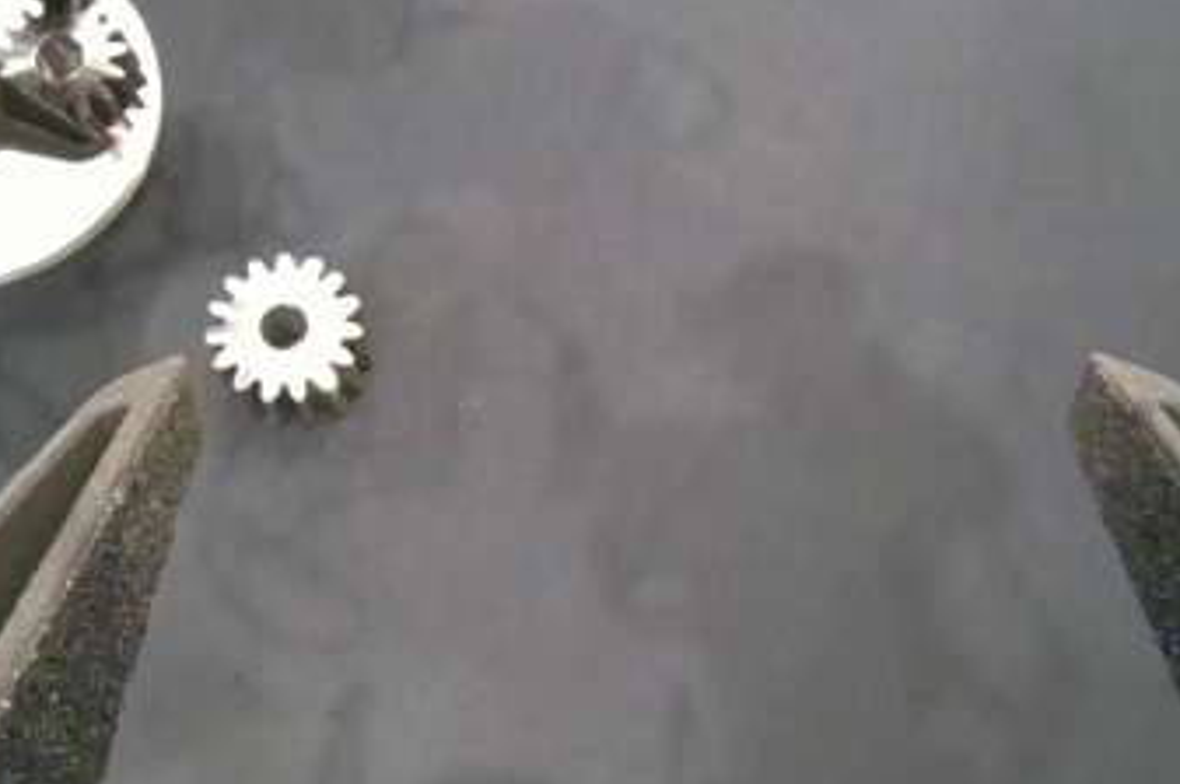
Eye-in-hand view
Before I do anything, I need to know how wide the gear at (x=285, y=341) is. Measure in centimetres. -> 4.7 centimetres
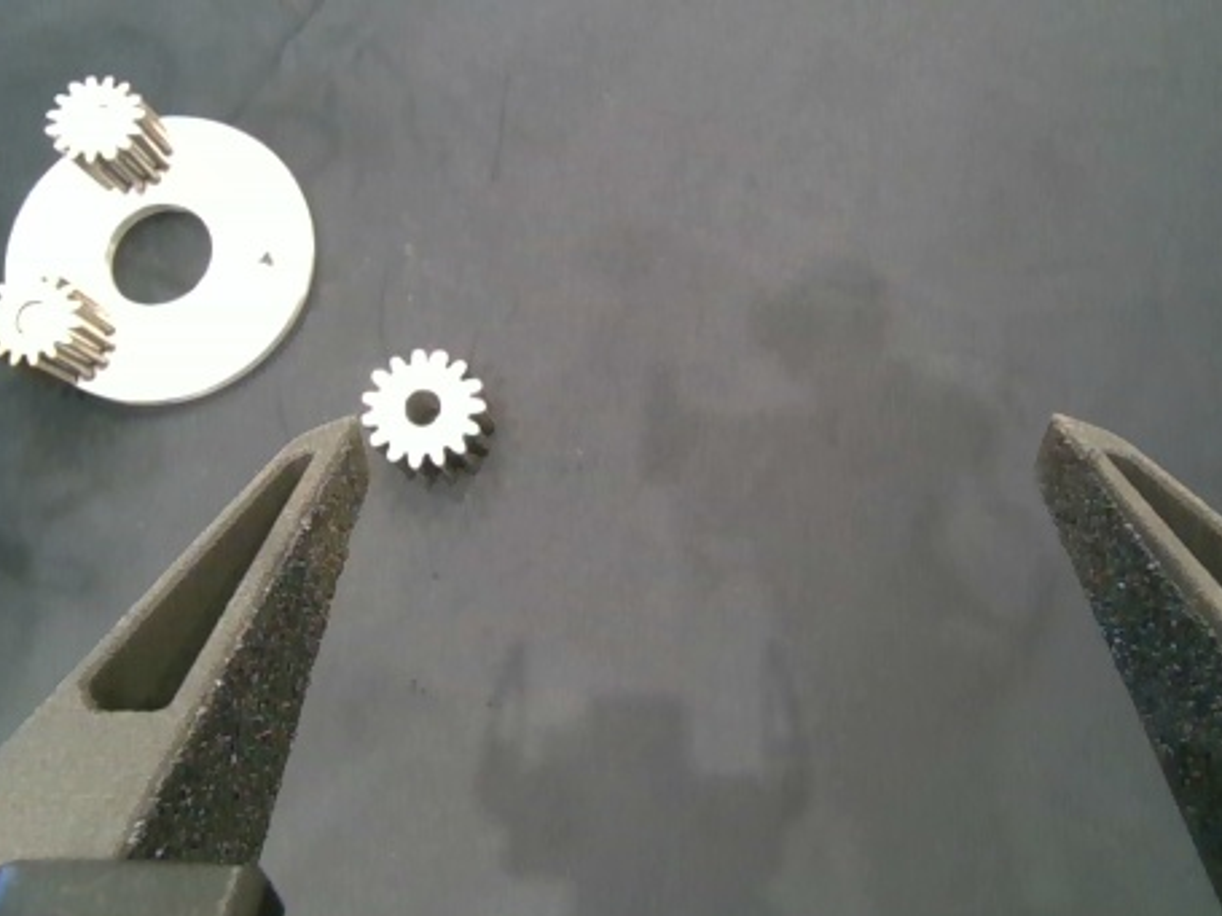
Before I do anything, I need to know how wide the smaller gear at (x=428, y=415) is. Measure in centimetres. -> 4.9 centimetres
